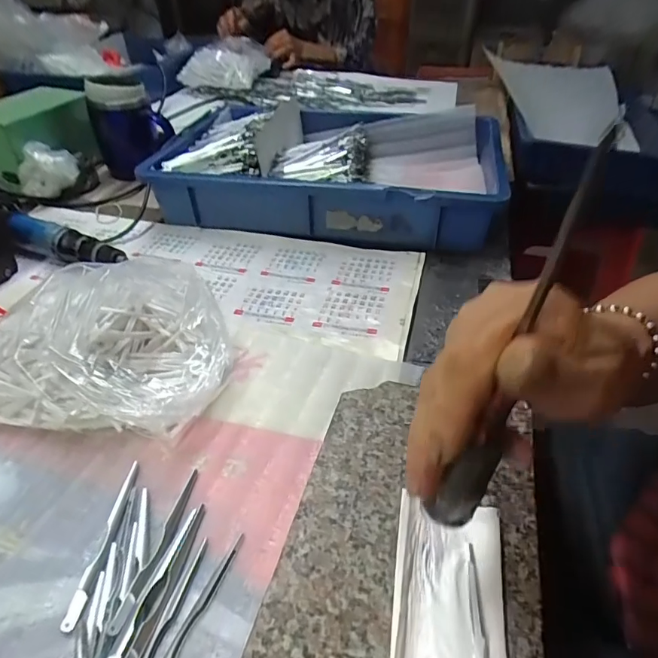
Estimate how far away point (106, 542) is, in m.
0.285
